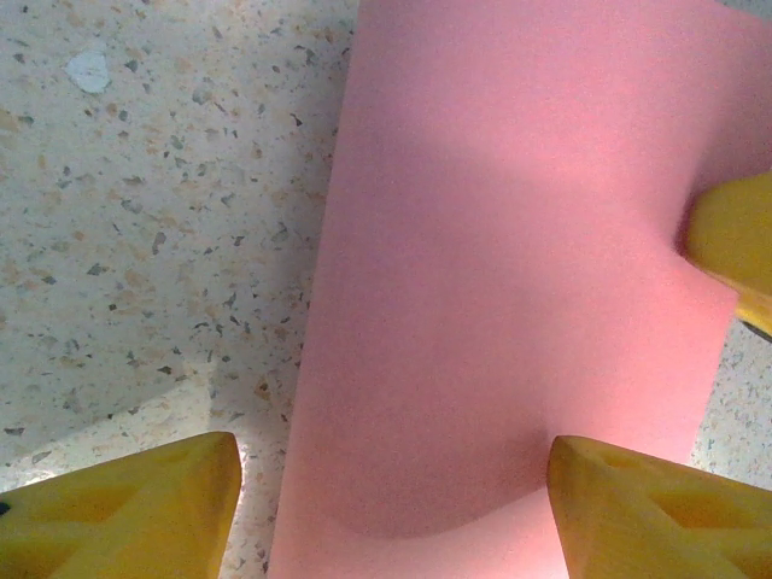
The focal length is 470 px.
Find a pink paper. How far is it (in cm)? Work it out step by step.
Location: (508, 300)
Endpoints: (319, 262), (725, 326)
Apparent size = sqrt((725 - 319)^2 + (326 - 262)^2) = 411 px
Actual size: about 8.0 cm
Distance from the camera = focal length * actual size / apparent size = 470 * 8.0 / 411 = 9.1 cm
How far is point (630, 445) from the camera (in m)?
0.098
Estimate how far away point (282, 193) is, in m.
0.114
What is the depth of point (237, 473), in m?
0.095
